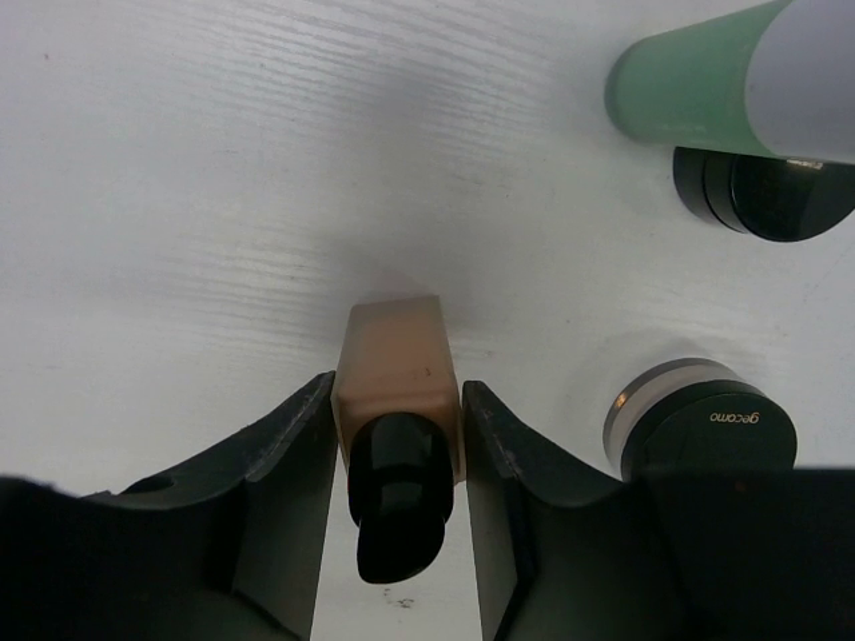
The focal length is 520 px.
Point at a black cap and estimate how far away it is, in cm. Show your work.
Position in the image: (402, 473)
Opposite edges: (401, 413), (401, 580)
Apparent size = 580 − 413 = 167 px
Physical size ≈ 3.4 cm
Distance from the camera = focal length × physical size / apparent size = 520 × 3.4 / 167 = 10.6 cm
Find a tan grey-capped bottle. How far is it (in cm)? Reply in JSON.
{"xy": [396, 394], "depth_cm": 12.3}
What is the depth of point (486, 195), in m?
0.172
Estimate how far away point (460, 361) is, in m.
0.194
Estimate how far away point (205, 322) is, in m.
0.181
